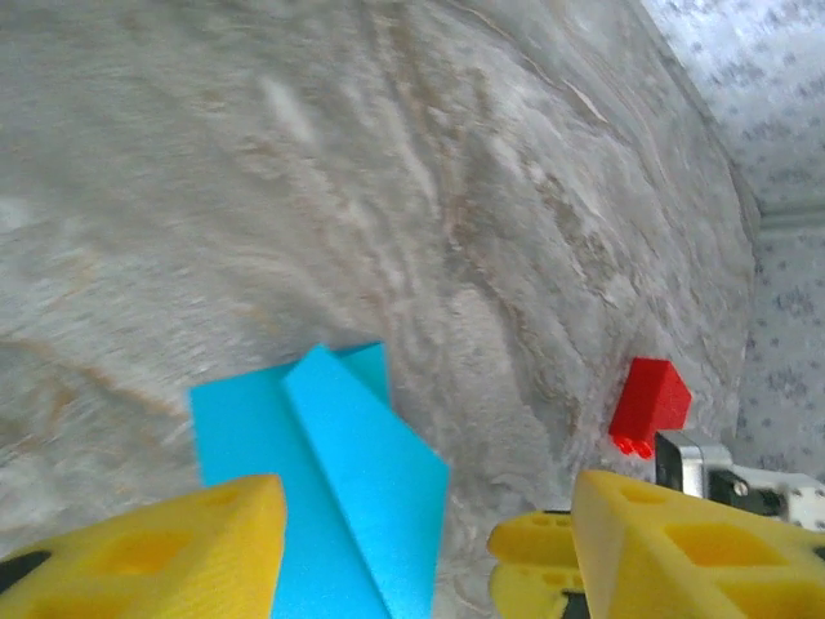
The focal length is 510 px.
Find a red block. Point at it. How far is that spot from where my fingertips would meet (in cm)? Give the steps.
Where the fingertips would meet: at (426, 500), depth ≈ 9.3 cm
Red block: at (654, 402), depth ≈ 41.4 cm
Forward = object depth − fingertip depth = 41.4 − 9.3 = 32.1 cm
Right of the fingertips ≈ 19.2 cm
Down from the fingertips ≈ 4.1 cm
Distance = √(forward² + right² + down²) = √(32.1² + 19.2² + 4.1²) = 37.6 cm
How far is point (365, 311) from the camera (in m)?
0.257
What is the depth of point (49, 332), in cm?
17.0
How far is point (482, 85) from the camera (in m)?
0.312
